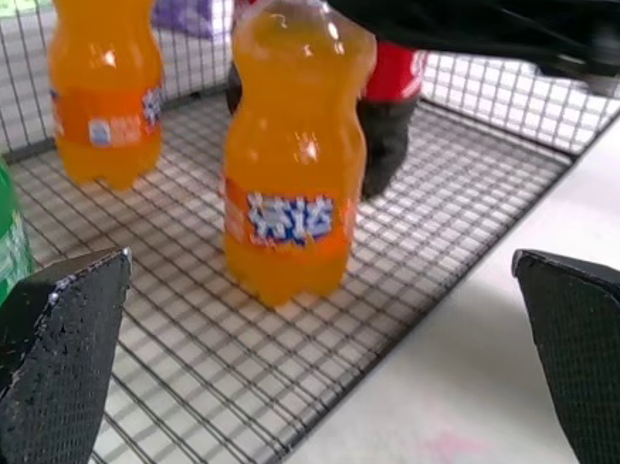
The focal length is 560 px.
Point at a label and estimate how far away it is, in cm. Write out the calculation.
Pixel: (92, 118)
Endpoints: (56, 118), (159, 117)
Size in pixels = sqrt((159 - 56)**2 + (118 - 117)**2) = 103 px
Actual size ~ 5.9 cm
Distance = focal length * actual size / size in pixels = 560 * 5.9 / 103 = 32.1 cm
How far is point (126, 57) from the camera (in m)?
0.306
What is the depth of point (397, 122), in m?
0.321
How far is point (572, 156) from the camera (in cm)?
40.8
